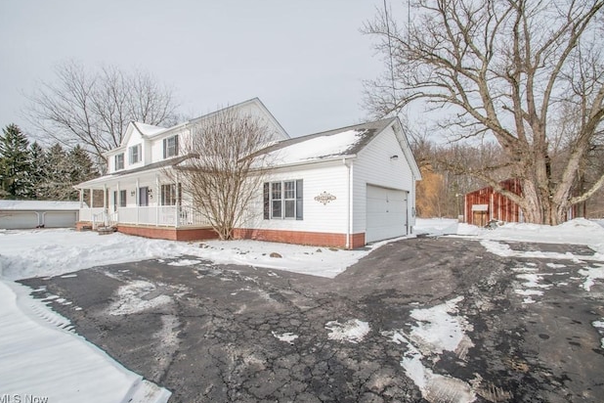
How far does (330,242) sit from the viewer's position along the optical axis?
398 inches

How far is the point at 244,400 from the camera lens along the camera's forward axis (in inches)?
87.8

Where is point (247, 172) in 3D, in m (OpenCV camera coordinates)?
(-2.38, -1.27, 12.04)

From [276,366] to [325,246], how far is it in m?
7.51

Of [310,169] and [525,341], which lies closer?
[525,341]

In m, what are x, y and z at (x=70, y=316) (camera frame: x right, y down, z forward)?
(-3.46, 1.72, 4.11)

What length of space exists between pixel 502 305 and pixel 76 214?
118 ft

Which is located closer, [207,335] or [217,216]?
[207,335]

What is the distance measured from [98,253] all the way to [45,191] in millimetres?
30815

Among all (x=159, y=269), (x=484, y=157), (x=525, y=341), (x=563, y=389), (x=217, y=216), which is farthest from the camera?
(x=484, y=157)

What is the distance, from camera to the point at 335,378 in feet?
8.25

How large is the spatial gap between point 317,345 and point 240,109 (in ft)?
51.3

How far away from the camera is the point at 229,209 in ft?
40.1

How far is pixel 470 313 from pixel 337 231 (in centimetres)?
608

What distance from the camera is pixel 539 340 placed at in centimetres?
321

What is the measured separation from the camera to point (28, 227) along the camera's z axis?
25.6m

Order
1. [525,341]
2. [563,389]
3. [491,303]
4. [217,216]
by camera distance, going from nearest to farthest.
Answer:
1. [563,389]
2. [525,341]
3. [491,303]
4. [217,216]

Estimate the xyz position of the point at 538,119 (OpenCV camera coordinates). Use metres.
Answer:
(12.46, -4.30, 14.10)

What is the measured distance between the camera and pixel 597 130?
47.4 feet

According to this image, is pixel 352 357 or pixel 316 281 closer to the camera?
pixel 352 357

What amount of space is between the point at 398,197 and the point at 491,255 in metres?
6.41

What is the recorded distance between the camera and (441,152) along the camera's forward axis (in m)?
19.7

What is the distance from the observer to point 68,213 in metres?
27.9
